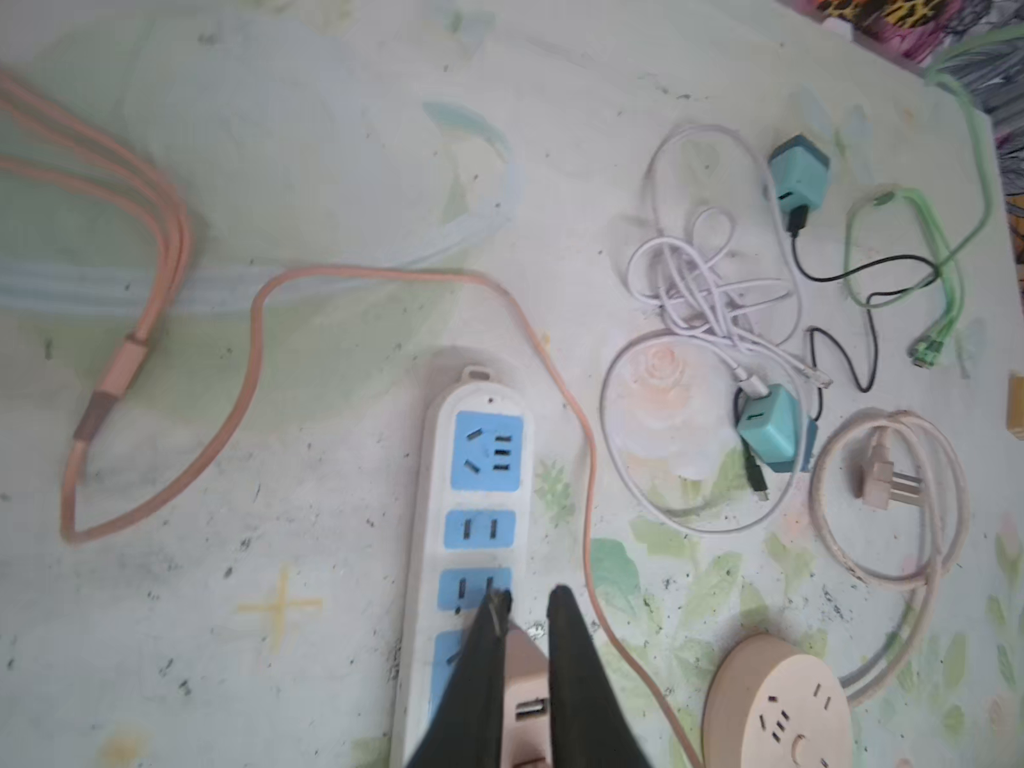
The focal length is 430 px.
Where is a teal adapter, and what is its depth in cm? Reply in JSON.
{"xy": [799, 164], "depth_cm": 33.6}
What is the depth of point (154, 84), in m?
0.194
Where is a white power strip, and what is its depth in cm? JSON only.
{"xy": [475, 481], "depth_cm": 20.1}
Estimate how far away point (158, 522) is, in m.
0.176
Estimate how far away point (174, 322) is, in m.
0.186
